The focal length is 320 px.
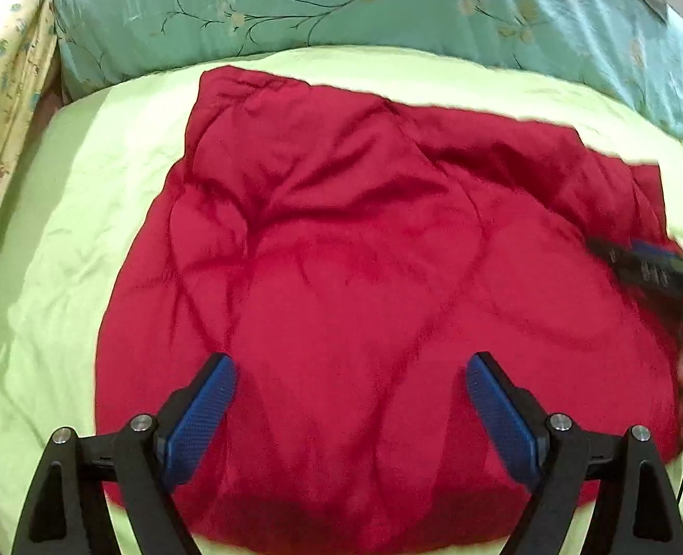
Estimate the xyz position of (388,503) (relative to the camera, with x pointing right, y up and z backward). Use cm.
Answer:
(1.8, -8.9, -10.2)

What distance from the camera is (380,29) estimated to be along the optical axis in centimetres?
35.5

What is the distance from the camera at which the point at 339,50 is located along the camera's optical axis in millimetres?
373

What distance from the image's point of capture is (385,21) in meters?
0.342

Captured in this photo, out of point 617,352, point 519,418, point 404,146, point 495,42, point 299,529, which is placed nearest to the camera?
point 519,418

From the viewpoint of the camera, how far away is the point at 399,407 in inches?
4.57

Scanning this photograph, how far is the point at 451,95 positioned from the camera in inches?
13.78

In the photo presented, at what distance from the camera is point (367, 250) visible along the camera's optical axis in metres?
0.149

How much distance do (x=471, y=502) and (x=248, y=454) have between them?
91 millimetres

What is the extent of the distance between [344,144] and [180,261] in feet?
0.359

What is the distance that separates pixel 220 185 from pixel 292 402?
122mm

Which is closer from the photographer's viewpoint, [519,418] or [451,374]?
[519,418]

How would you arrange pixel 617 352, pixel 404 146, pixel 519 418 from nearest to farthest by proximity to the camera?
pixel 519 418, pixel 617 352, pixel 404 146

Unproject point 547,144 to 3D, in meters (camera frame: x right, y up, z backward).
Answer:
(0.151, 0.097, -0.184)

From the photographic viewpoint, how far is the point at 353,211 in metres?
0.161

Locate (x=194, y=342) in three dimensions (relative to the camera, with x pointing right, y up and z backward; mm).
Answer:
(-65, -29, -129)

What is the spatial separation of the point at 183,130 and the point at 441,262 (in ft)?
1.088

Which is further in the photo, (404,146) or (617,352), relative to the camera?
(404,146)

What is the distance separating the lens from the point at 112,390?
119 mm

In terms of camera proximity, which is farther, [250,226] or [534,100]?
[534,100]

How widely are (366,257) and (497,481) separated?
0.115 metres

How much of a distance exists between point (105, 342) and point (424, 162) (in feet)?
0.675

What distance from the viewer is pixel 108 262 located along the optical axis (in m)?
0.244
